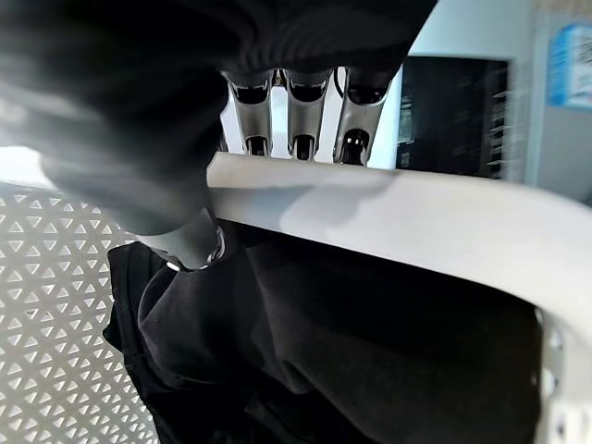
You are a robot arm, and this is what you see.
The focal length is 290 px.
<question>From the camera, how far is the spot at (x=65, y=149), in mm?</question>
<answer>63 millimetres</answer>
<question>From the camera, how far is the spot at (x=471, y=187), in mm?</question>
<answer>79 millimetres</answer>
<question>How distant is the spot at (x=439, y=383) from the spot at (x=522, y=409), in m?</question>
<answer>0.025 metres</answer>
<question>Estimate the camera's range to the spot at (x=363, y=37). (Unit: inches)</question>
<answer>2.5 inches</answer>
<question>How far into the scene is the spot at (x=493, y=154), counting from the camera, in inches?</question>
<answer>9.5 inches</answer>
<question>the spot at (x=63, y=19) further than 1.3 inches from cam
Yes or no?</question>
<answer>yes</answer>
